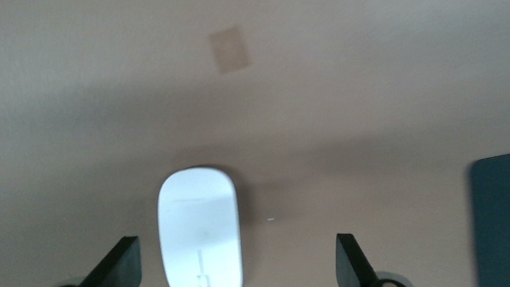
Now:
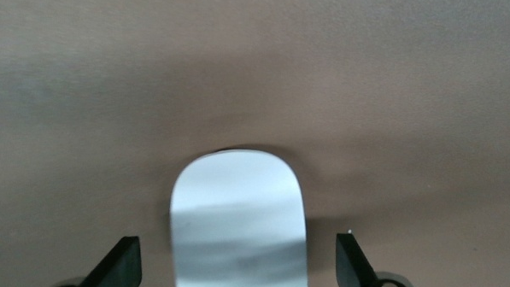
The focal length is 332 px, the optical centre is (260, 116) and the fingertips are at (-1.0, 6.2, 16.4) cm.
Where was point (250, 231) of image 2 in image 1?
[206, 215]
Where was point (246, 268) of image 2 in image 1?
[203, 237]
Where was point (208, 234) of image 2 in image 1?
[181, 217]
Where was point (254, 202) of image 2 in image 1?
[209, 197]
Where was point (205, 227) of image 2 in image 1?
[179, 213]
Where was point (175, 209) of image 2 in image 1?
[161, 202]
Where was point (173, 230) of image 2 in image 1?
[160, 214]
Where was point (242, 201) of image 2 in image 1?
[202, 197]
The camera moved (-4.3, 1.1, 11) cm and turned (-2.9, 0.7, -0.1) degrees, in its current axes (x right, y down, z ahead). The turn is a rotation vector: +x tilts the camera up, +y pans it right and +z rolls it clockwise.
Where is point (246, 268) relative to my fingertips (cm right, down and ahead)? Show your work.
In image 1: (203, 237)
Lens distortion: small
With the camera's turn undone = (203, 237) rotated by (2.9, -0.7, 0.1) degrees = (200, 218)
Shift in y = 218 − 268 = -50 px
Pixels from centre = 218 − 116 = 102 px
Depth = (focal length × move down − pixels from centre × move ahead) / shift = (332 × 1.1 − 102 × 11) / (-50) = (365.2 − 1122) / (-50) = -756.8 / (-50) = 15.1 cm
Right of the camera = (x − centre x) × depth / focal length = (246 − 260) × 15.1 / 332 = -0.6 cm
Down from the camera = (y − centre y) × depth / focal length = (268 − 116) × 15.1 / 332 = 6.9 cm
From the fingertips = (right, down, depth) − fingertips = (-0.6, 6.9, 15.1) − (-1.0, 6.2, 16.4) = (0.4, 0.7, -1.3) cm
Would closing now pinch that exact spot? yes
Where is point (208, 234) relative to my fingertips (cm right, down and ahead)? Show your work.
In image 1: (181, 217)
Lens distortion: small
With the camera's turn undone = (181, 217) rotated by (2.9, -0.7, 0.1) degrees = (178, 199)
Shift in y = 199 − 234 = -35 px
Pixels from centre = 199 − 116 = 83 px
Depth = (focal length × move down − pixels from centre × move ahead) / shift = (332 × 1.1 − 83 × 11) / (-35) = (365.2 − 913) / (-35) = -547.8 / (-35) = 15.7 cm
Right of the camera = (x − centre x) × depth / focal length = (208 − 260) × 15.7 / 332 = -2.5 cm
Down from the camera = (y − centre y) × depth / focal length = (234 − 116) × 15.7 / 332 = 5.6 cm
From the fingertips = (right, down, depth) − fingertips = (-2.5, 5.6, 15.7) − (-1.0, 6.2, 16.4) = (-1.5, -0.6, -0.7) cm
Would closing now pinch that exact spot? yes
